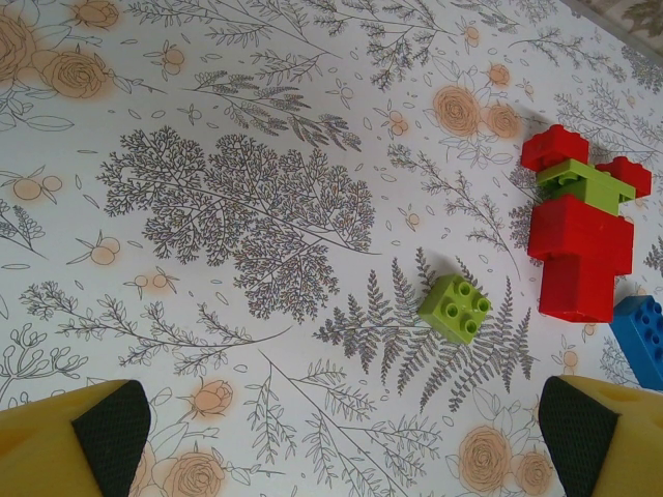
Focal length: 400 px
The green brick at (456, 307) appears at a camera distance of 241 mm.
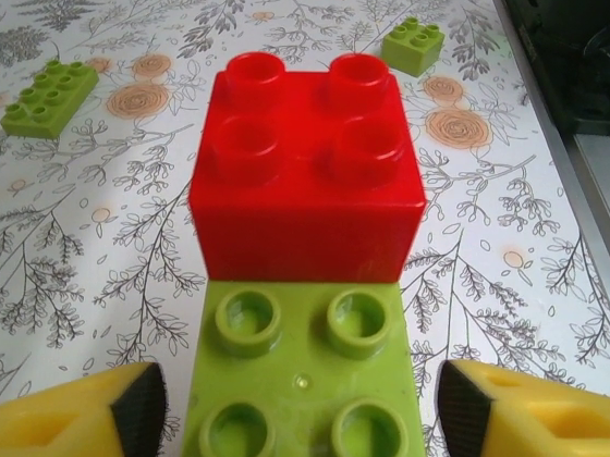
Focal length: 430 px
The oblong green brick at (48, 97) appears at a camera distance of 252 mm.
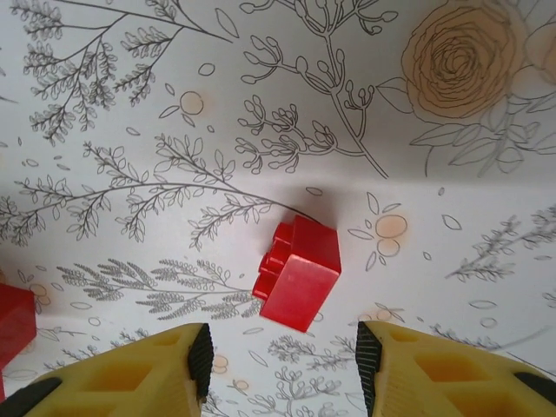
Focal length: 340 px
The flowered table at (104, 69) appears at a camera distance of 128 mm.
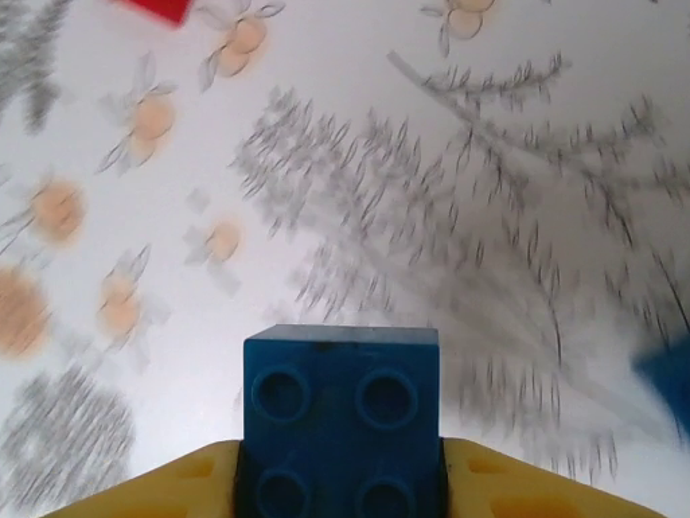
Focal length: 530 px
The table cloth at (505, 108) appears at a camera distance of 133 mm.
